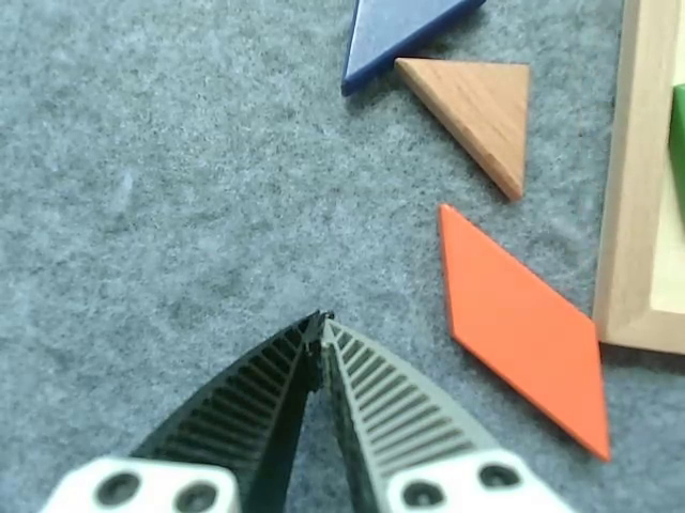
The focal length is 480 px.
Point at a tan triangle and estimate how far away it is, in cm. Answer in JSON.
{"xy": [482, 107], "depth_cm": 12.4}
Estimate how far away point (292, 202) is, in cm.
13.4
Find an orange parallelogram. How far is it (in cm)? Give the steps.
Location: (524, 326)
Edge pixels: (492, 371), (557, 293)
Span in pixels = sqrt((557 - 492)**2 + (371 - 293)**2) = 102 px
Physical span ~ 2.5 cm
Depth = focal length * physical span / span in pixels = 480 * 2.5 / 102 = 11.8 cm
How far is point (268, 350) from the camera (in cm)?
11.2
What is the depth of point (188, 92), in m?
0.137
